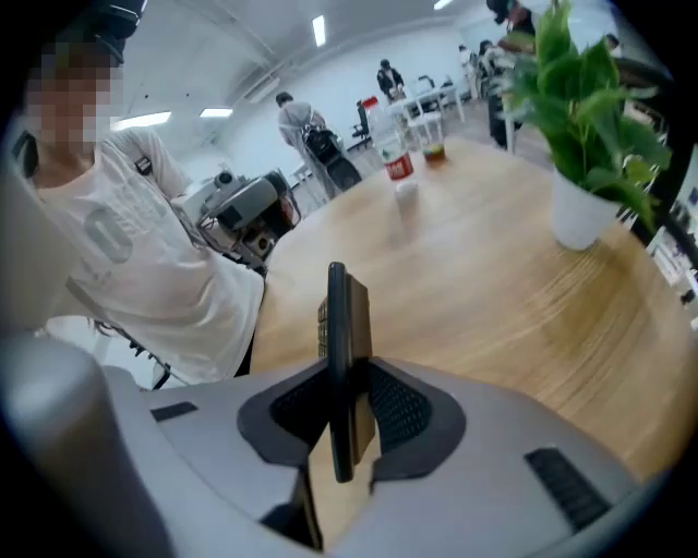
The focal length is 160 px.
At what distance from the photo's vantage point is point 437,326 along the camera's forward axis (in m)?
0.196

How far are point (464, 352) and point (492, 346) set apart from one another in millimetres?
35

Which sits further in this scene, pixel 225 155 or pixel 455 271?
pixel 225 155

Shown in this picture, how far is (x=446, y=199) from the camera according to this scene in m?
0.299

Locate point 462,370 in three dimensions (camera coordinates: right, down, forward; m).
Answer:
(0.126, 0.106, 0.154)

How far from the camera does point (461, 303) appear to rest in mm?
194

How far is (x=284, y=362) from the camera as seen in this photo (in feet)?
0.963

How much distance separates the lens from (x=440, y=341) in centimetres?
18.4

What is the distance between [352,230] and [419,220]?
0.165m

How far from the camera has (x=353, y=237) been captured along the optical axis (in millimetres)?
386

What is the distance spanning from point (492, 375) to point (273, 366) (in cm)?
37.1

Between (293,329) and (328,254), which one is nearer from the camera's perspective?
(293,329)

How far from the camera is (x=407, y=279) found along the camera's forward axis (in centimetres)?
25.5

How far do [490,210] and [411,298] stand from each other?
21.9 centimetres

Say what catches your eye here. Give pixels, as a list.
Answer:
- potted plant (584,132)
- calculator (339,328)

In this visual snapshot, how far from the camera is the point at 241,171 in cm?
366.2

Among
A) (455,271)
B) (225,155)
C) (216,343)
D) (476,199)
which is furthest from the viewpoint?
(225,155)

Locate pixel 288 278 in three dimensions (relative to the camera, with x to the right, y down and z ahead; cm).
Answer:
(-18.1, 0.3, 44.4)
